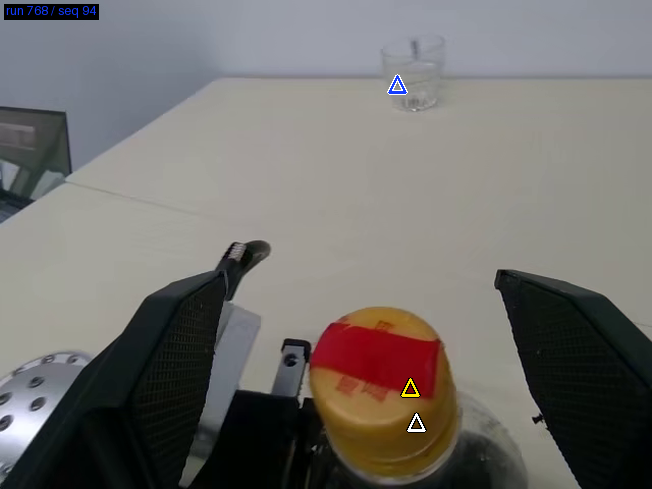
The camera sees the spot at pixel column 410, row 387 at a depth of 8.6 cm.
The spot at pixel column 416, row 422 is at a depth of 8.3 cm.
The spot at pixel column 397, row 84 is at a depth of 58.8 cm.
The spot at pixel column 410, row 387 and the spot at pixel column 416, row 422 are 0.7 cm apart.
